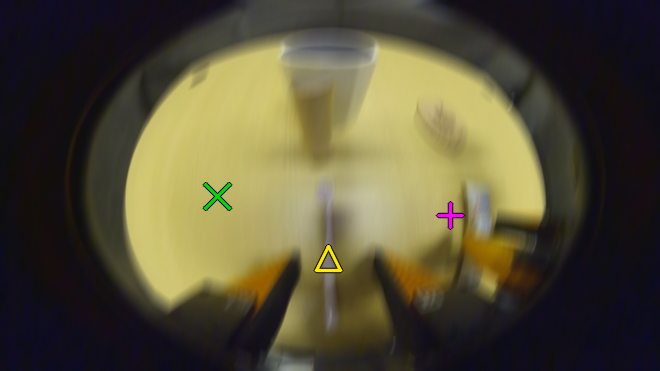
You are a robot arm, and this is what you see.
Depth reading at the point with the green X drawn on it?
About 153 millimeters.
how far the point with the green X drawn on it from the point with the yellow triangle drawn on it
About 140 millimeters.
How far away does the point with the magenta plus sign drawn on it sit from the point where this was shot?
About 154 millimeters.
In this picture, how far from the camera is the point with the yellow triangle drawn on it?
About 138 millimeters.
